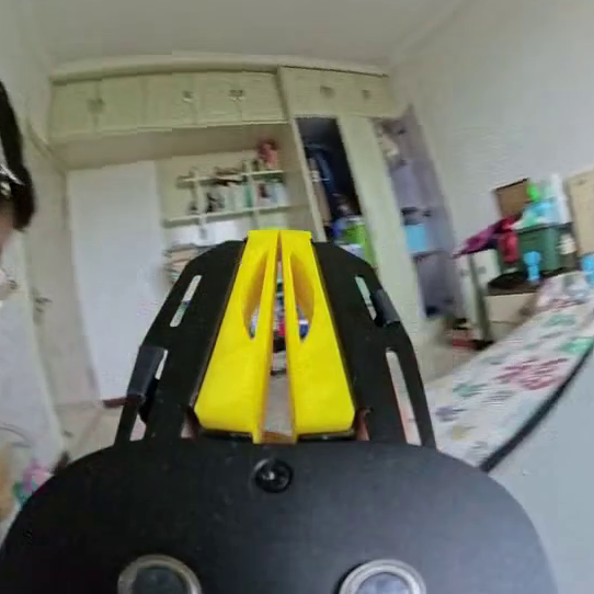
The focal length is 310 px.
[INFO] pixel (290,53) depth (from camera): 2.07 metres
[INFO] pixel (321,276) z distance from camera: 0.10 metres
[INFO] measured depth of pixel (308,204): 2.20 metres
